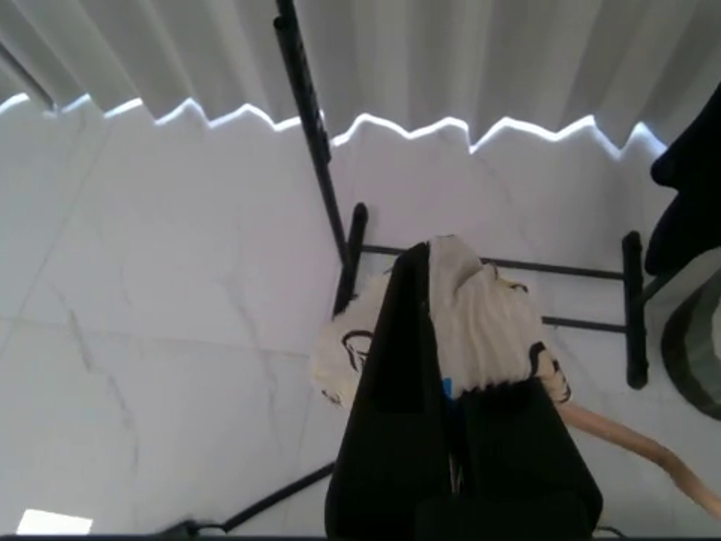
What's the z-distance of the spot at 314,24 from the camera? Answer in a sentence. The z-distance from the camera to the spot at 314,24 is 131.1 centimetres.
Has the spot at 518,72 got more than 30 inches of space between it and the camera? Yes.
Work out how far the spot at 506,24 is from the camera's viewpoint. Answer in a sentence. The range from the camera to the spot at 506,24 is 121.2 centimetres.
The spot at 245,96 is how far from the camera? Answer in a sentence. Looking through the camera, the spot at 245,96 is about 155.6 centimetres away.
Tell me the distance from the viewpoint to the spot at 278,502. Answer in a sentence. The distance from the camera to the spot at 278,502 is 105.6 centimetres.
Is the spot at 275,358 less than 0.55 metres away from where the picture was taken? No.
